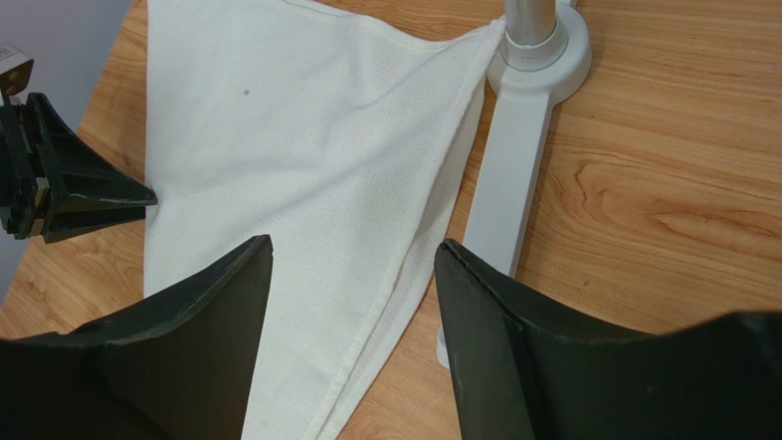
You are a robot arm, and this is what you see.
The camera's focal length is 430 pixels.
The white pole stand at (535, 72) — how far ahead of the fingertips along the approach axis in millimetres? Estimated 123 millimeters.
From the tips of the fingers, how far forward along the approach axis is the white napkin at (315, 109) in millimetres? Around 183 millimeters forward.
Figure out whether the white napkin at (315, 109) lies left or right of the hand. Going by the photo, left.
Is the white pole stand at (535, 72) on the left or right of the gripper as seen in the photo? My answer: right.
